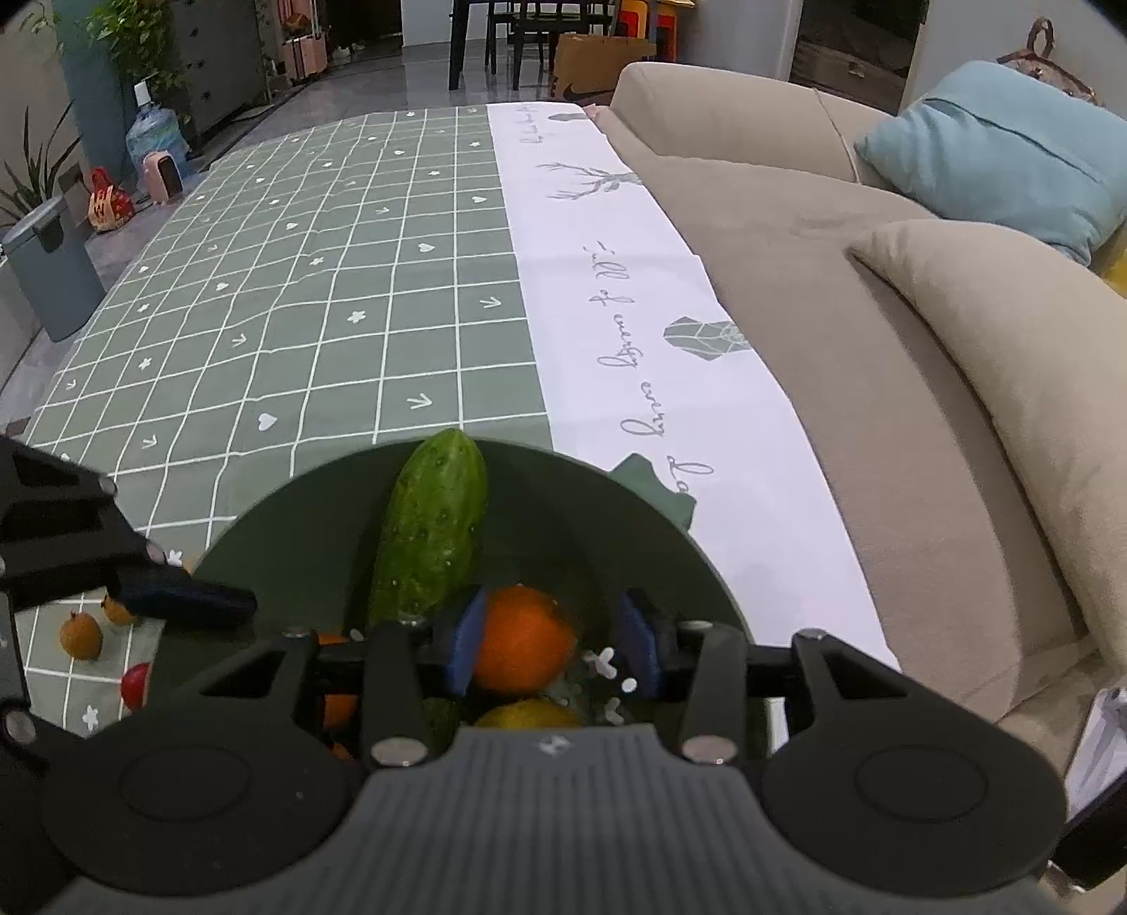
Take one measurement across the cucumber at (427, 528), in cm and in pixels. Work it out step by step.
Real span ≈ 3.1 cm
Endpoints: (383, 520), (476, 538)
Span in the image = √((476 − 383)² + (538 − 520)²) = 95 px
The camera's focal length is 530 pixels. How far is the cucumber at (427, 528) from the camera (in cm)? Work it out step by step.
Depth = focal length × real span / span in the image = 530 × 3.1 / 95 = 17.3 cm
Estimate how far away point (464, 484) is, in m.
0.165
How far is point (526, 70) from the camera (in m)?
2.487
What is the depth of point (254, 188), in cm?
53.2
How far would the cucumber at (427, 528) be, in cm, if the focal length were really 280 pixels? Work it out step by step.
Depth = focal length × real span / span in the image = 280 × 3.1 / 95 = 9.1 cm
